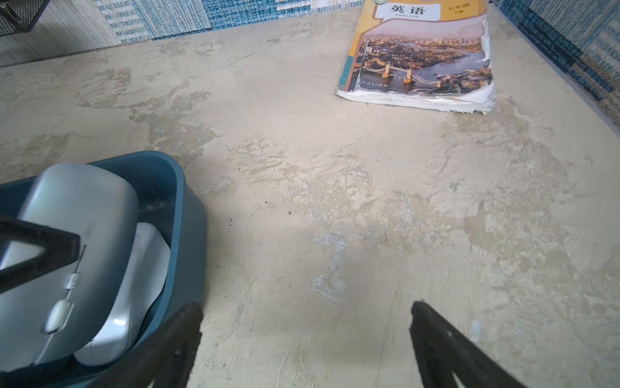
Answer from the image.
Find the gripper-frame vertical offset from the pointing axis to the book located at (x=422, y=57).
Up 10.9cm

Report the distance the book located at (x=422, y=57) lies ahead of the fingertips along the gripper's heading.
28.9cm

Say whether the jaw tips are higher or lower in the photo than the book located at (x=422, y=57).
Lower

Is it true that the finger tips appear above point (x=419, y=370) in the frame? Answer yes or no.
Yes

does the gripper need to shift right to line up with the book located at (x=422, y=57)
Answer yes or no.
Yes

